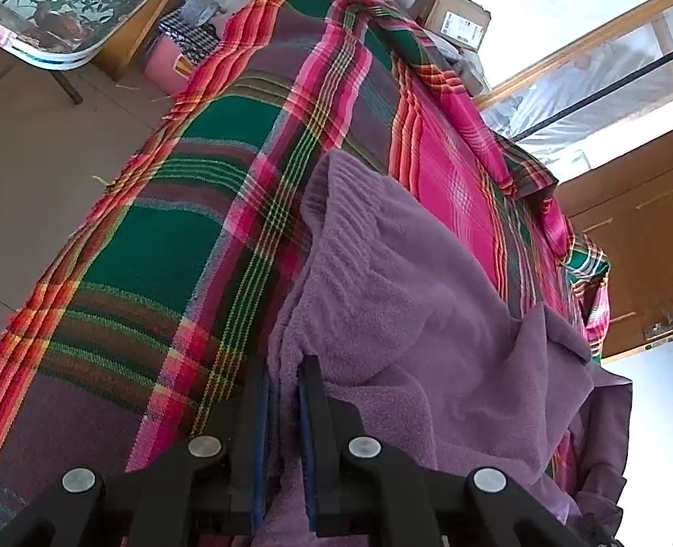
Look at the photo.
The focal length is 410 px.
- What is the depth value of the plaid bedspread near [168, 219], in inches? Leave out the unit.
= 5.0
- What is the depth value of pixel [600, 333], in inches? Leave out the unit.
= 25.5
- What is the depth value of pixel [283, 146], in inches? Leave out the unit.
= 6.8
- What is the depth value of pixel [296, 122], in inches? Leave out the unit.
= 7.2
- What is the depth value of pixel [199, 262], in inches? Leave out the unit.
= 4.9
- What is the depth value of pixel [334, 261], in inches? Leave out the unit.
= 5.6
